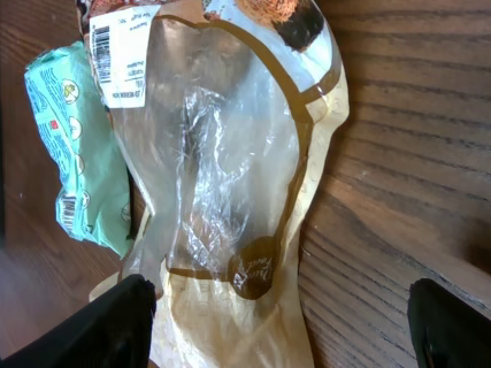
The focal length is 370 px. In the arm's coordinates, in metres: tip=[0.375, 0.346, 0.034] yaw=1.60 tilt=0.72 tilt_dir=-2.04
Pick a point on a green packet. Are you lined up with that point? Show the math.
Green packet: pixel (75, 128)
Spot straight below the gripper: (362, 252)
Offset right in the picture ~ -0.153 m
Offset up in the picture ~ 0.039 m
Picture right, in the arm's axes = (cos(yaw), sin(yaw)) = (cos(1.60), sin(1.60)) = (-0.029, 1.000)
Picture up, in the arm's axes = (-sin(yaw), cos(yaw)) = (-1.000, -0.029)
Move = offset right * picture right + offset up * picture up = -0.153 * (-0.029, 1.000) + 0.039 * (-1.000, -0.029) = (-0.035, -0.154) m
New position = tip + move = (0.375, 0.346) + (-0.035, -0.154) = (0.340, 0.192) m
Length of the move = sqrt((-0.035)**2 + (-0.154)**2) = 0.158 m
Lined up (within 0.02 m)? 0.158 >= 0.02, so no
